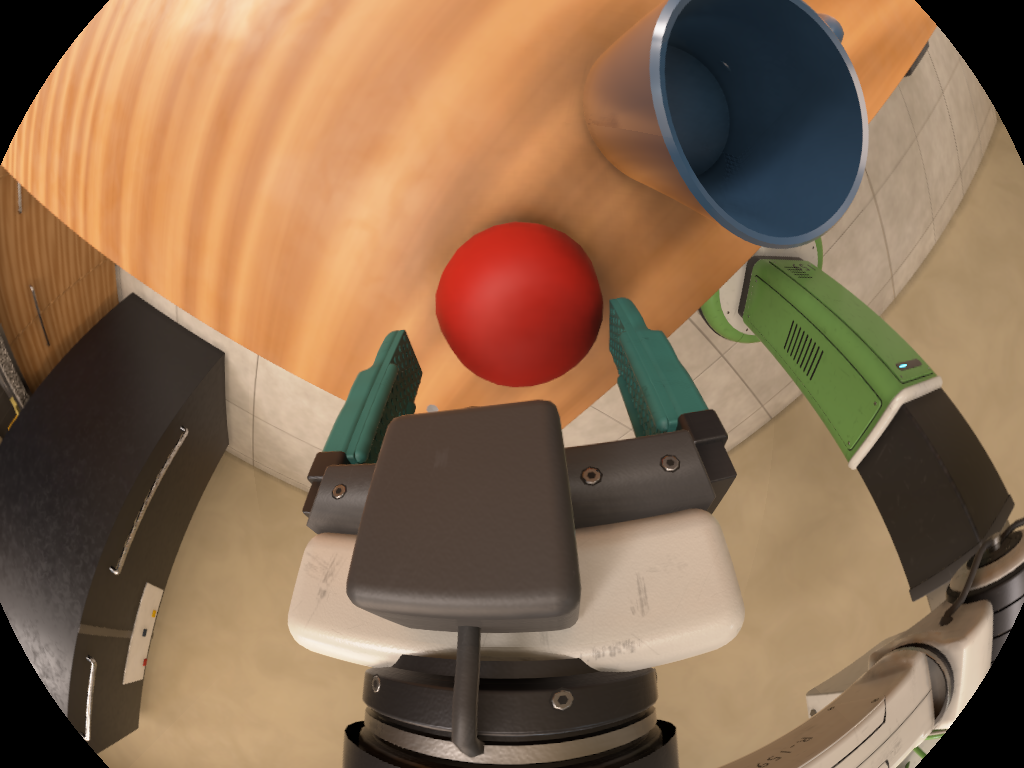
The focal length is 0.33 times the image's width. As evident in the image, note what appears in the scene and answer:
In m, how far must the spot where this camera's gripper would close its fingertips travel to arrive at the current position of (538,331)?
0.024

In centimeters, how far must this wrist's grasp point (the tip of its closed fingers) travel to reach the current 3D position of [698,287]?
13.2

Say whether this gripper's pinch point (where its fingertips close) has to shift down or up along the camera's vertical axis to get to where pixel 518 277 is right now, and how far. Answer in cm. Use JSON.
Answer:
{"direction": "up", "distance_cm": 1.9}

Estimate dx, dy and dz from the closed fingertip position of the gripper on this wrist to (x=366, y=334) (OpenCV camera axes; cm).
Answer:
(-9.7, -1.1, 5.4)

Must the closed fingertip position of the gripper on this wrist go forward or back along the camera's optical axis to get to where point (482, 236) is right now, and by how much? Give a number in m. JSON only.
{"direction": "back", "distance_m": 0.018}

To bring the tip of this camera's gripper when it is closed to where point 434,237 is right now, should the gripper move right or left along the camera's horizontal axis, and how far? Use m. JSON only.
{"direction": "left", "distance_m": 0.041}

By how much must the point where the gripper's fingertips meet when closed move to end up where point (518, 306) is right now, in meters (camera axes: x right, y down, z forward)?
(0.004, -0.008, -0.028)

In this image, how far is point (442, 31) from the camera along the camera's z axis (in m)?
0.093

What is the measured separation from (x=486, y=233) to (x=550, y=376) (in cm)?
7.3

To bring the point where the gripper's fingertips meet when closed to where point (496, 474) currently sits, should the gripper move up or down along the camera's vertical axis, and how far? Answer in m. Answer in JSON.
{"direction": "down", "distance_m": 0.035}

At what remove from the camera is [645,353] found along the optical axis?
0.362 ft

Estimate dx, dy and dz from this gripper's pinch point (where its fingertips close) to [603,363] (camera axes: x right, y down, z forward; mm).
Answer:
(66, 8, 72)

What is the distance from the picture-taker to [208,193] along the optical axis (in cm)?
12.9

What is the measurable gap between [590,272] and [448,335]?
0.229 ft

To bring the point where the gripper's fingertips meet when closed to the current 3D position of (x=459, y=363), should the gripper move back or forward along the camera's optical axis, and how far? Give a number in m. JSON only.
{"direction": "forward", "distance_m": 0.072}

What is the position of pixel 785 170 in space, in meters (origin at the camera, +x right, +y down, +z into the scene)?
(0.114, -0.089, 0.086)

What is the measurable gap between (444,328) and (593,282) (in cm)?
7.1

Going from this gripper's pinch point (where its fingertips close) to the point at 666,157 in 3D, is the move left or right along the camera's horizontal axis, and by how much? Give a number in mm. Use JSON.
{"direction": "right", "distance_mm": 42}

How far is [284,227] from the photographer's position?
15.6 centimetres

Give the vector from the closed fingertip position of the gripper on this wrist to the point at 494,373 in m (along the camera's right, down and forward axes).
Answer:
(-0.007, 0.017, -0.005)
